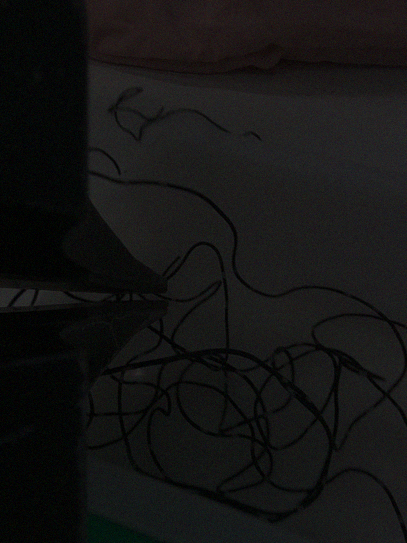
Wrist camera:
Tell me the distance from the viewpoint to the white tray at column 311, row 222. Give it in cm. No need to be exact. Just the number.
22
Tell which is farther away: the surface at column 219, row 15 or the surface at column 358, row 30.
surface at column 219, row 15
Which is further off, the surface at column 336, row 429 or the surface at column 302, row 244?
surface at column 302, row 244
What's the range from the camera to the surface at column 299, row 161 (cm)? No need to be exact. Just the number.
25
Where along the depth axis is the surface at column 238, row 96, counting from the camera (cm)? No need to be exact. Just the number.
28
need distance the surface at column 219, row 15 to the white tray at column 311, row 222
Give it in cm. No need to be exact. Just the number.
17
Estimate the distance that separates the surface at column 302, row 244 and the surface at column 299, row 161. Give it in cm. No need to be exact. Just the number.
6
